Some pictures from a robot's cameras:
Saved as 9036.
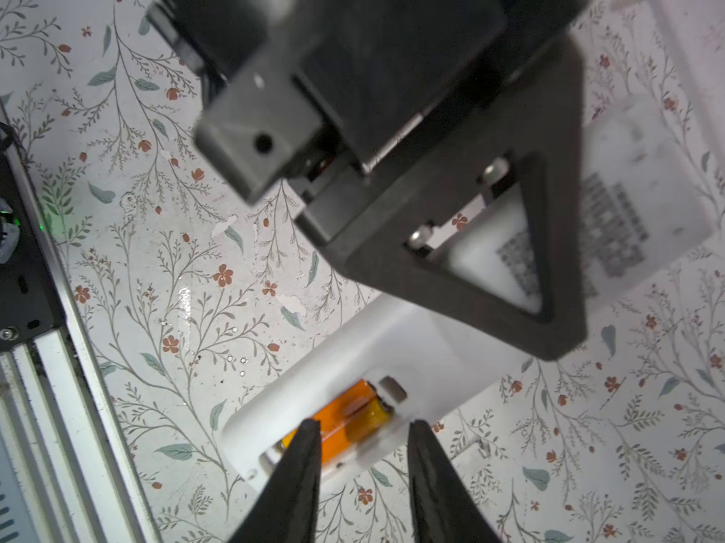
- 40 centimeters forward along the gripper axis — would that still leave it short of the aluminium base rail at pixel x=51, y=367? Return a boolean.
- False
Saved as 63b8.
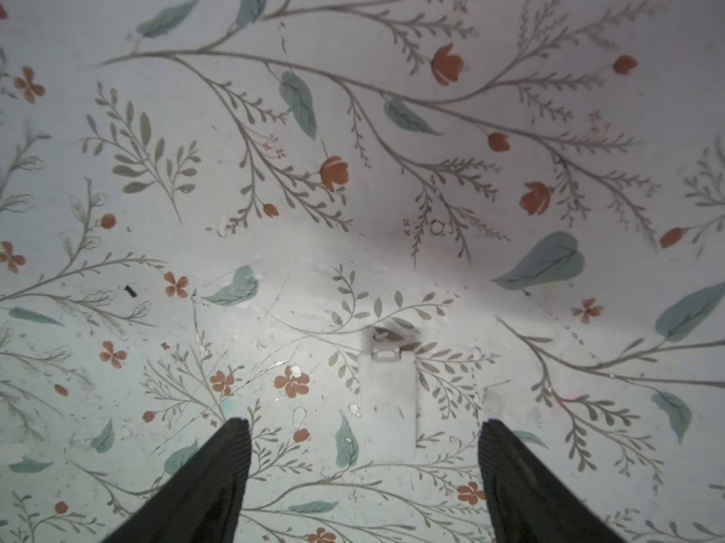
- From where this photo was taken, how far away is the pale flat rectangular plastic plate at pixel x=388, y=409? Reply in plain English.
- 14.1 centimeters, roughly.
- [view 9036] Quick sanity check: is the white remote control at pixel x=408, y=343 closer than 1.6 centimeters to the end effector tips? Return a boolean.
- False
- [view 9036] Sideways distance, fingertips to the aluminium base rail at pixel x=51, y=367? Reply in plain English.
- Just about 28.7 centimeters left.
